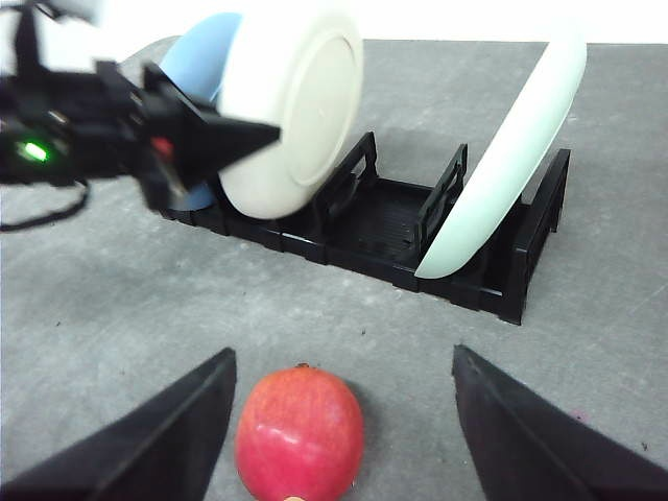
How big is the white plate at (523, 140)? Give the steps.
Real size ~ 16.2 cm
Edges: (442, 277), (582, 39)
Size in the image = sqrt((582 - 442)**2 + (277 - 39)**2) = 276 px
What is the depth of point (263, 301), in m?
0.422
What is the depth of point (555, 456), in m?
0.075
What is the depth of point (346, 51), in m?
0.356
